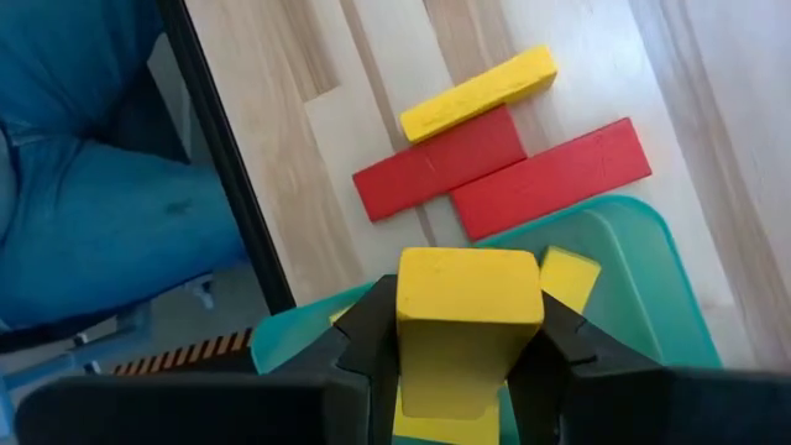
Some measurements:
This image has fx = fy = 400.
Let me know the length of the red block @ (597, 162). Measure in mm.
around 88mm
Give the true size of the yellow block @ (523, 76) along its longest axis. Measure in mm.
around 74mm
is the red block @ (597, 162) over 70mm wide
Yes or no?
no
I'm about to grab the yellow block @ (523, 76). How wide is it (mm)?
around 16mm
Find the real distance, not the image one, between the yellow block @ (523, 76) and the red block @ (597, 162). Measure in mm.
around 53mm
